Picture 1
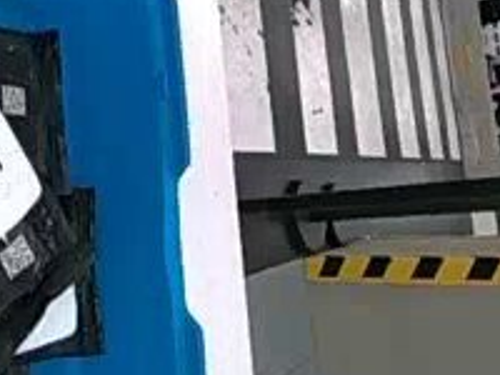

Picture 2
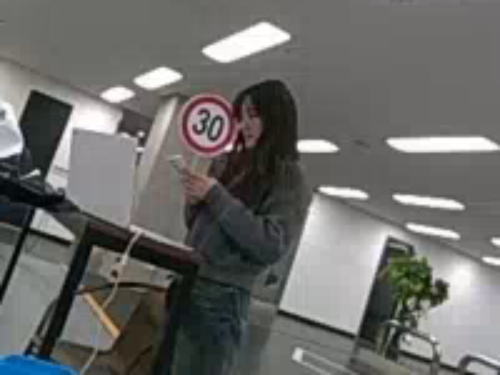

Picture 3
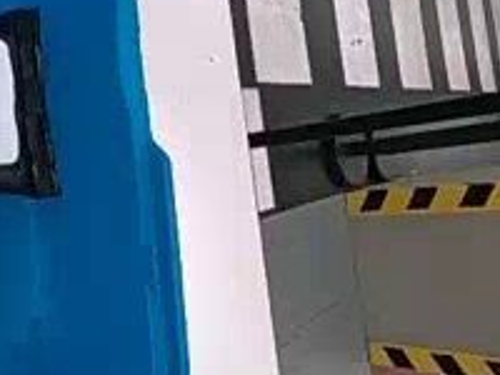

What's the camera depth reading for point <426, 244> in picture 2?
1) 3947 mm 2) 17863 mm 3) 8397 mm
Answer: 3)
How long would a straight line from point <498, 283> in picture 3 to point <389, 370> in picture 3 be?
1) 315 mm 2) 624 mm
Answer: 2)
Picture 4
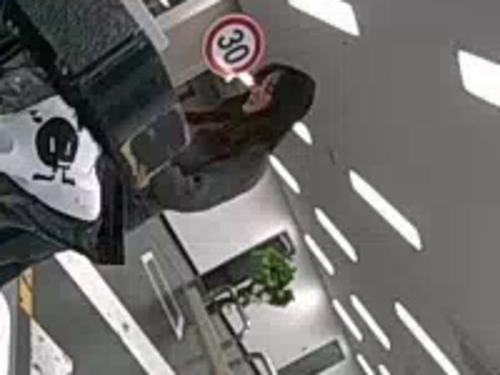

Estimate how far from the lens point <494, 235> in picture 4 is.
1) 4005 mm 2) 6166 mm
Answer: 1)
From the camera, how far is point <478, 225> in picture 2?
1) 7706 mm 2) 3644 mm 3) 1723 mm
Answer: 1)
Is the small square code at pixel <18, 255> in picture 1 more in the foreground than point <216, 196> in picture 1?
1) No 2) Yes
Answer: 2)
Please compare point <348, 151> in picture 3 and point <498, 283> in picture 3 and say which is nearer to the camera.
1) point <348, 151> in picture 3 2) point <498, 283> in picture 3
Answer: 2)
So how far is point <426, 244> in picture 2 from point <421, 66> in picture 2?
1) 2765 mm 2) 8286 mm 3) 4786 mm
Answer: 3)
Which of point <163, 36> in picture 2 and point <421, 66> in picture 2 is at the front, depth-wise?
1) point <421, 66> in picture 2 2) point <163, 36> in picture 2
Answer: 1)
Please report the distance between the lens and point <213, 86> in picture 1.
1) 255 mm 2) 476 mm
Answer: 2)
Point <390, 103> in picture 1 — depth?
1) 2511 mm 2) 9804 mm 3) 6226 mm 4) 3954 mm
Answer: 4)
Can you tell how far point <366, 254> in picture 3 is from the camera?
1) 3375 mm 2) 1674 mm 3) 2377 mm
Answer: 3)
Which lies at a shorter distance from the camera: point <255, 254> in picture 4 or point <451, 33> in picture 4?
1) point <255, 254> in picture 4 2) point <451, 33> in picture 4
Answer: 2)
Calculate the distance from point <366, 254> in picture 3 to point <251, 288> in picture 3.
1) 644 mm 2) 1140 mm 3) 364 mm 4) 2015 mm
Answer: 4)
